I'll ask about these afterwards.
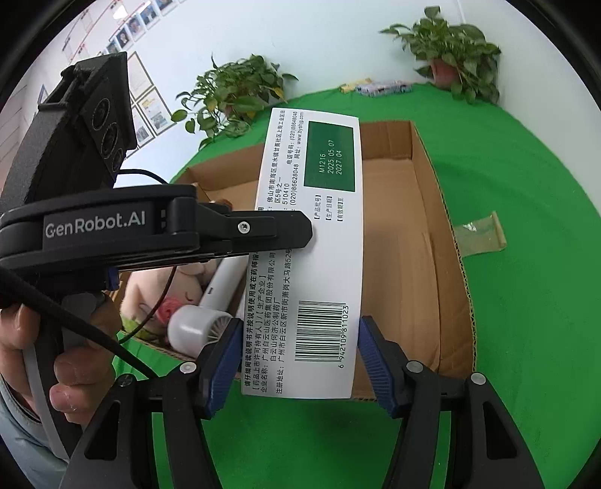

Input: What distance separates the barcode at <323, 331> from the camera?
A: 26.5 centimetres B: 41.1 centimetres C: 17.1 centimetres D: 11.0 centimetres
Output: D
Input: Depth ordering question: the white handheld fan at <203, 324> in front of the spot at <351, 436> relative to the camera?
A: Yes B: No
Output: B
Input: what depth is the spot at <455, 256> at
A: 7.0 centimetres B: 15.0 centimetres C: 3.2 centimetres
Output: B
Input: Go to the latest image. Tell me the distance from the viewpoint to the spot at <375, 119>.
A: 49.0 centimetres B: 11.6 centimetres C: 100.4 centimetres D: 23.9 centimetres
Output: A
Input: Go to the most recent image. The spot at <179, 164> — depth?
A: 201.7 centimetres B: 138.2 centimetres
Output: B
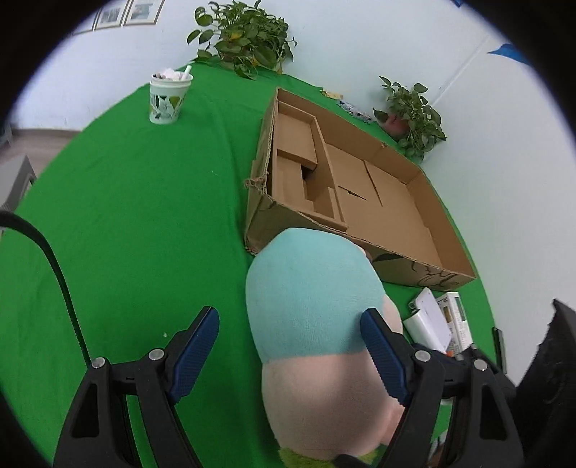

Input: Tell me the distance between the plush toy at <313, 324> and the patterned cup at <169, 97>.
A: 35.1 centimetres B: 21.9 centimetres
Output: A
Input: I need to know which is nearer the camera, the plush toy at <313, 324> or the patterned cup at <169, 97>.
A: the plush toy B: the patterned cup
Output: A
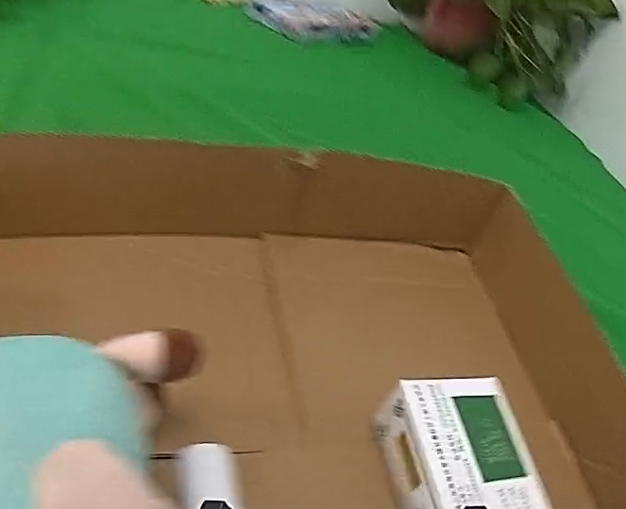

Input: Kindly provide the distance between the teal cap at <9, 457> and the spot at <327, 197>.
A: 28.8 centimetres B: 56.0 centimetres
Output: A
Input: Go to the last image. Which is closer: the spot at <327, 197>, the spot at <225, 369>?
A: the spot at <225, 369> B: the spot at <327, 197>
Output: A
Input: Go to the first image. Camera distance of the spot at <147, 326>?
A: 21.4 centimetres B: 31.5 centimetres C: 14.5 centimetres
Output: A
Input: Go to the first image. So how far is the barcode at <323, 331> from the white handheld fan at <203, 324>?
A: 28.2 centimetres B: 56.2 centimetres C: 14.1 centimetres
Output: C
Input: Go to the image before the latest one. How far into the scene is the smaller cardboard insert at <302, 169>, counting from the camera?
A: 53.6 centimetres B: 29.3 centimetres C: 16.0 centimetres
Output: B
